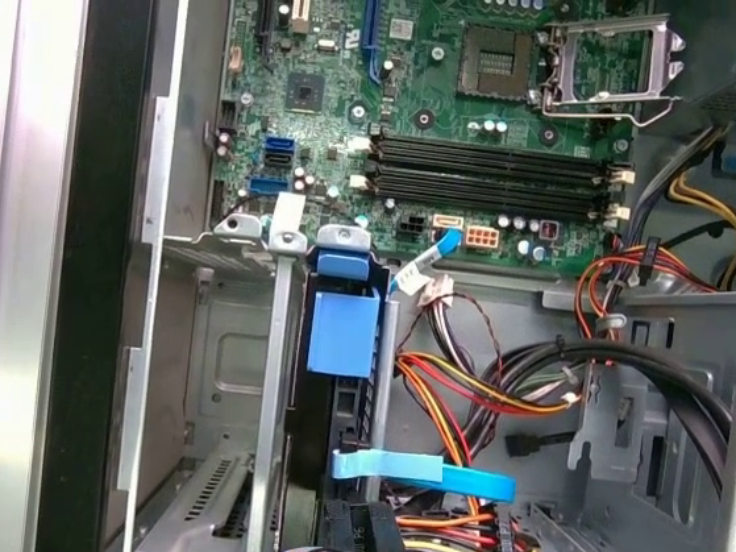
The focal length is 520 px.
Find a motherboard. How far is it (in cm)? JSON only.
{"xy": [393, 111], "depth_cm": 30.5}
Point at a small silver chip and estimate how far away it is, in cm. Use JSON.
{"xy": [400, 27], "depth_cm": 30.3}
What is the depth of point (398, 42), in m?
0.304
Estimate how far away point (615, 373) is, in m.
0.269
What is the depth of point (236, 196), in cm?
30.4
